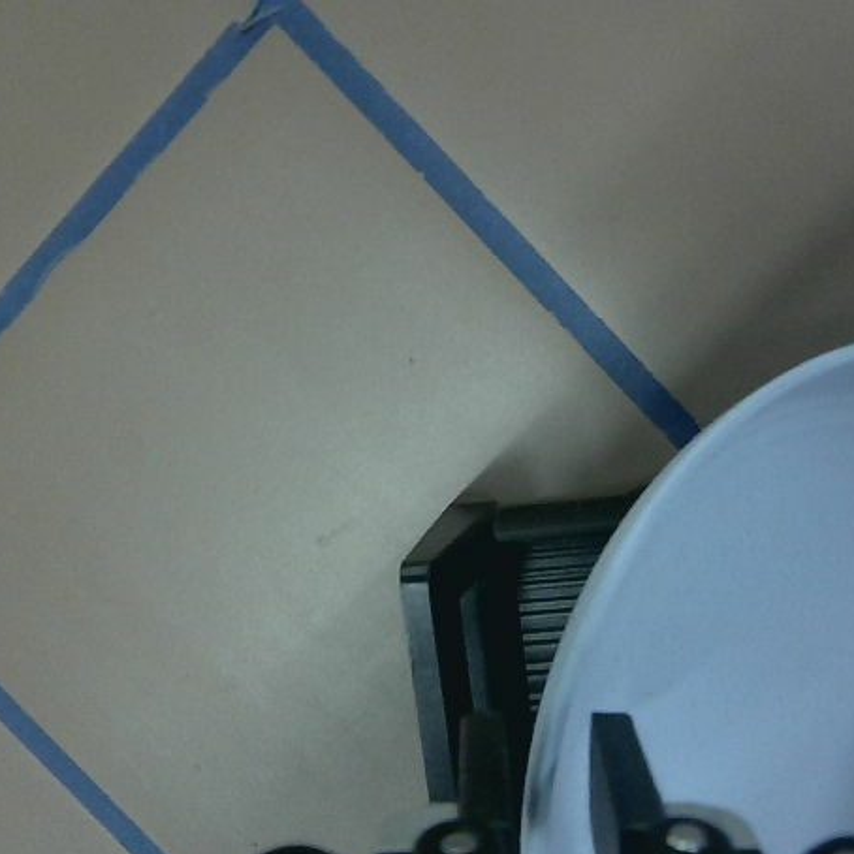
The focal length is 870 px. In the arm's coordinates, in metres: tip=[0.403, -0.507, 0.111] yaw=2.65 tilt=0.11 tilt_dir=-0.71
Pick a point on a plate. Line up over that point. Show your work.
Plate: at (824, 616)
Going straight down, the gripper lands at: (558, 623)
Offset right in the image ≈ 0.067 m
Offset up in the image ≈ 0.010 m
Image right, in the arm's axes = (cos(yaw), sin(yaw)) = (cos(2.65), sin(2.65)) = (-0.882, 0.472)
Image up, in the arm's axes = (-sin(yaw), cos(yaw)) = (-0.472, -0.882)
Move = offset right · image right + offset up · image up = 0.067 · (-0.882, 0.472) + 0.010 · (-0.472, -0.882) = (-0.064, 0.023) m
Goal = tip + move = (0.403, -0.507) + (-0.064, 0.023) = (0.339, -0.484) m
Length of the move = √((-0.064)² + 0.023²) = 0.068 m
Lined up to begin with (within 0.02 m)? 0.068 ≥ 0.02, so no
